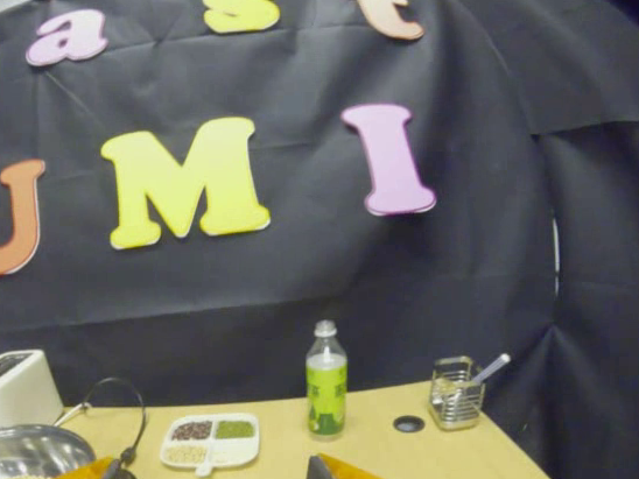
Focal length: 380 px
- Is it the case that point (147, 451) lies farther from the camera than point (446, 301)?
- no
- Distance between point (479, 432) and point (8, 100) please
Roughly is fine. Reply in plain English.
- Between point (479, 432) and point (8, 100), the distance is 1.33 meters.
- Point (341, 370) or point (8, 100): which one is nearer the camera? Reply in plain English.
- For point (341, 370) versus point (8, 100), closer to the camera is point (341, 370).
